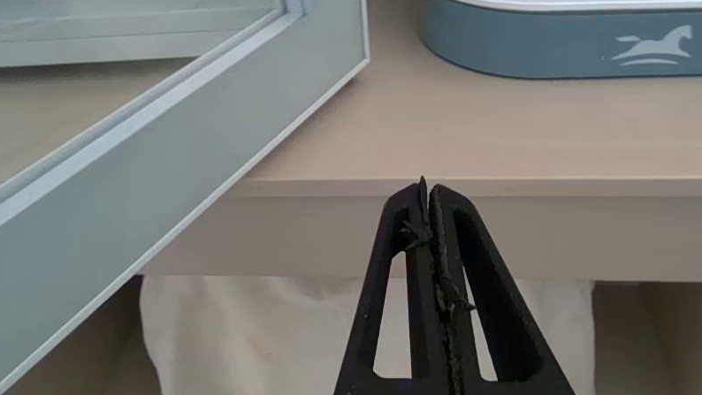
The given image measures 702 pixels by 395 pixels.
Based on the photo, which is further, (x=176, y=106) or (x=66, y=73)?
(x=66, y=73)

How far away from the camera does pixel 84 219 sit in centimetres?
25.0

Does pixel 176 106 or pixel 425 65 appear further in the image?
pixel 425 65

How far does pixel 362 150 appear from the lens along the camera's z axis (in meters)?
0.39

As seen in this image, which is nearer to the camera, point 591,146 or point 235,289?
point 591,146

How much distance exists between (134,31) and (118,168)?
0.831ft

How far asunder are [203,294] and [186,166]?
1.141 ft

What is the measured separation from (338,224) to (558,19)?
214 mm

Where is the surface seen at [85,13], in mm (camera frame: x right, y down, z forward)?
(-211, -145, 472)

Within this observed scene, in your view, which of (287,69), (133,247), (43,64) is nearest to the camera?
(133,247)

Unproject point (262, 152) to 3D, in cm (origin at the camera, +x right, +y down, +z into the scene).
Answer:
(-5.6, -2.8, 36.4)

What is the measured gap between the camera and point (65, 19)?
0.47 meters

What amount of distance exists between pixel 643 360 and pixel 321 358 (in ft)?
1.54

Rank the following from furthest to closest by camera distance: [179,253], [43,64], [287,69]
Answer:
[43,64]
[179,253]
[287,69]

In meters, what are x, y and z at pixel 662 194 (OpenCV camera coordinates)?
(0.195, -0.002, 0.349)

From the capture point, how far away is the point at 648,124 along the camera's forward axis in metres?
0.39

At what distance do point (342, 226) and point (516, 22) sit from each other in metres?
0.20

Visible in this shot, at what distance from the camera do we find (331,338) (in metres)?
0.64

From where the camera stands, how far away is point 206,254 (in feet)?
1.41

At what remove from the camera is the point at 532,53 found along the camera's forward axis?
42.9 cm

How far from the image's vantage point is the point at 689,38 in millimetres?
407

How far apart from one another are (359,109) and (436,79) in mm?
71

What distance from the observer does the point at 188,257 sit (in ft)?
1.43
